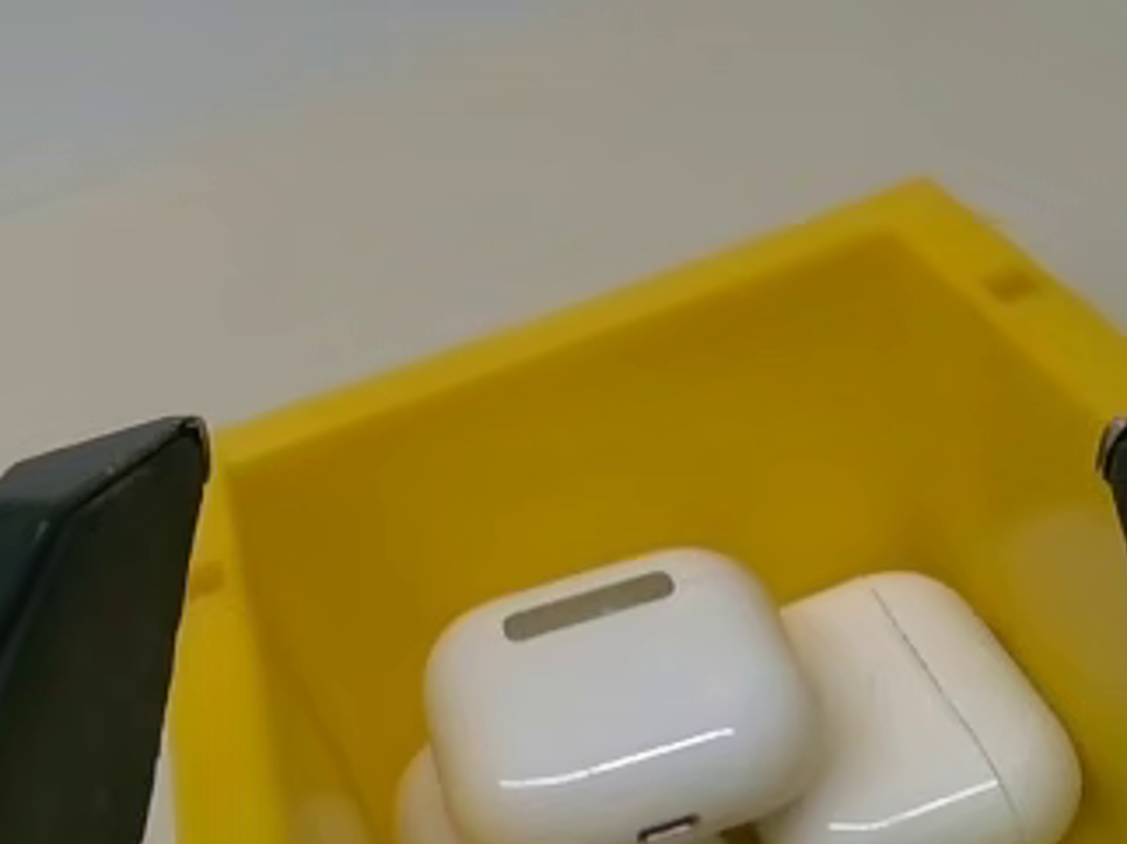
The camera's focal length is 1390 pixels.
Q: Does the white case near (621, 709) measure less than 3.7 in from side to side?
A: yes
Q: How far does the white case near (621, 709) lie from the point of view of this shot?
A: 7.0 in
